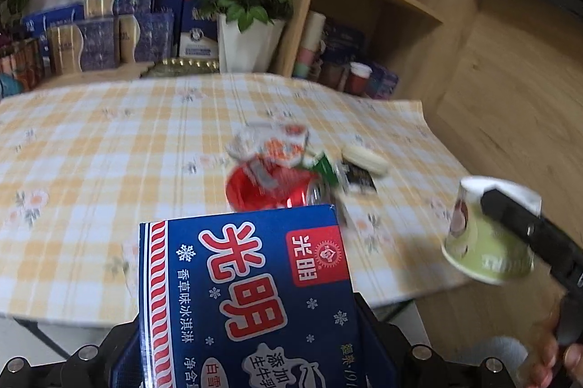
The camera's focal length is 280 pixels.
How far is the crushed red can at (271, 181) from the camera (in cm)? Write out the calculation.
True size ≈ 9.9 cm
Opposite edges: (226, 186), (320, 177)
Apparent size = sqrt((320 - 226)^2 + (186 - 177)^2) = 94 px
Distance = focal length * true size / apparent size = 280 * 9.9 / 94 = 29.5 cm
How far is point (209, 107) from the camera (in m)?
0.495
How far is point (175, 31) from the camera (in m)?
0.694
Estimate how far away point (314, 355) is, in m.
0.085
